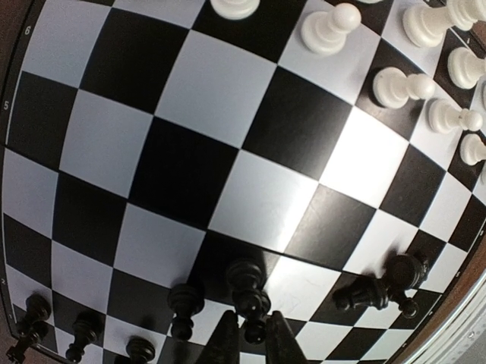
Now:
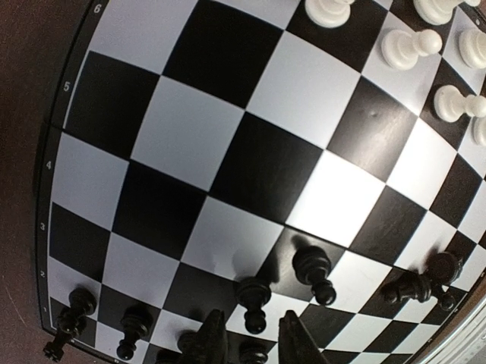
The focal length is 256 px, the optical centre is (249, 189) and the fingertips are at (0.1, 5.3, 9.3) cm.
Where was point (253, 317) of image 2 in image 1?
[179, 326]
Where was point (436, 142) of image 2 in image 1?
[379, 132]
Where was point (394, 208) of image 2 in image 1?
[334, 209]
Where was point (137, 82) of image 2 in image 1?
[59, 97]
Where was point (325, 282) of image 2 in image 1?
[250, 291]
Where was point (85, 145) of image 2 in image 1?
[23, 159]
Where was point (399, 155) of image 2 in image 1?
[333, 150]
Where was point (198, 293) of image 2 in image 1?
[136, 300]
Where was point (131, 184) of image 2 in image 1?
[62, 194]
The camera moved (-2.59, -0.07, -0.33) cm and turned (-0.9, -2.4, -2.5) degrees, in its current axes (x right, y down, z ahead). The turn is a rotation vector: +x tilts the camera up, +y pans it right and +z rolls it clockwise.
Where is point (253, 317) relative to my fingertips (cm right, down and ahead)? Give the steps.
Same point in image 1: (179, 326)
Lens distortion: too large to triangulate
Estimated depth ≈ 8.8 cm
Right of the camera ≈ 0.1 cm
Down from the camera ≈ 4.8 cm
Offset = (right, down, depth) - fingertips = (0.1, 4.8, 8.8) - (0.1, 5.3, 9.3) = (0.0, -0.5, -0.5) cm
Between the fingers? yes
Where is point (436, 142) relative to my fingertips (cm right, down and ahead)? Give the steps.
Same point in image 1: (379, 132)
Lens distortion: too large to triangulate
Estimated depth ≈ 9.0 cm
Right of the camera ≈ 8.1 cm
Down from the camera ≈ -2.1 cm
Offset = (right, down, depth) - fingertips = (8.1, -2.1, 9.0) - (0.1, 5.3, 9.3) = (8.0, -7.4, -0.3) cm
Between the fingers? no
